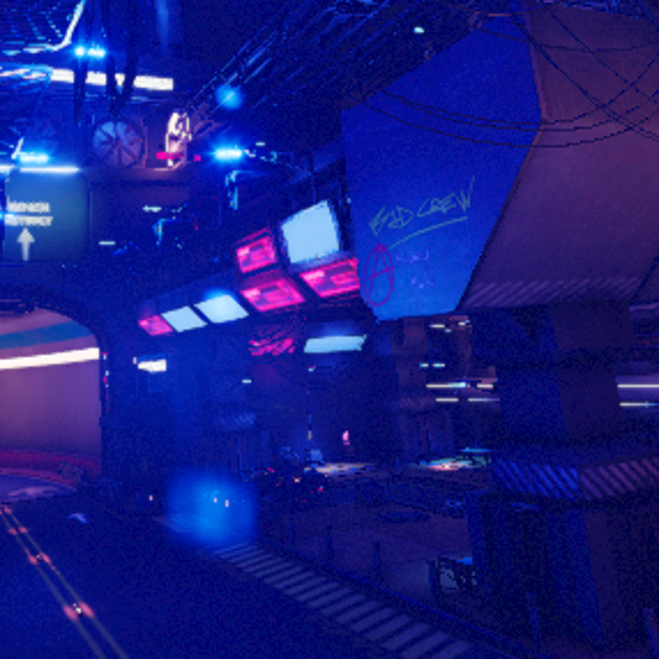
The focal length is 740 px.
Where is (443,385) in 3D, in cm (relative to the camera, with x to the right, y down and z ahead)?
(698, 308, 5063)

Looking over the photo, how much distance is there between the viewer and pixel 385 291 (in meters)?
20.2

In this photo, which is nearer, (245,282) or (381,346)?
(245,282)

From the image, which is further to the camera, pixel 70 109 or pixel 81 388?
pixel 81 388

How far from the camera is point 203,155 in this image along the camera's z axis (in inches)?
1930

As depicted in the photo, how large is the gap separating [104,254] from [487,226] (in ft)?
100

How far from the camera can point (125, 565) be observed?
1094 inches

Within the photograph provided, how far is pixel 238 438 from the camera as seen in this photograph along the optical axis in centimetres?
4270

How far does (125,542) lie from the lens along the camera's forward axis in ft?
103

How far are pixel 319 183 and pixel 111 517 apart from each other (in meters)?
20.8

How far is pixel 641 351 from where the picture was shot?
3942 centimetres

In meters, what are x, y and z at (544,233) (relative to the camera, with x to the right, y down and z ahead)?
(4.81, -2.34, 17.57)

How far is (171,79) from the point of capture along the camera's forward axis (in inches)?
1798

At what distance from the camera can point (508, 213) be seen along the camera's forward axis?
54.4 ft

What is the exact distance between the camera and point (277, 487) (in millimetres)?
36312

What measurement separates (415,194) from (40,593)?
17579 millimetres

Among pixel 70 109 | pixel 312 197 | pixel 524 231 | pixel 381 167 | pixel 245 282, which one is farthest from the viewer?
pixel 70 109

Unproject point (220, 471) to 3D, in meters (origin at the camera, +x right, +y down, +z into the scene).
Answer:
(-6.26, 7.38, 42.25)

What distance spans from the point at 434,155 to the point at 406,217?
6.13 ft

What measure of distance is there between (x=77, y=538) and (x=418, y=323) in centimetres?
2543

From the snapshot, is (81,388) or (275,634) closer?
(275,634)

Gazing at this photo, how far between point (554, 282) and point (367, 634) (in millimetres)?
9825

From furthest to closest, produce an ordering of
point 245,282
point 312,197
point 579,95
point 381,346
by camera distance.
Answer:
point 381,346 > point 245,282 > point 312,197 > point 579,95
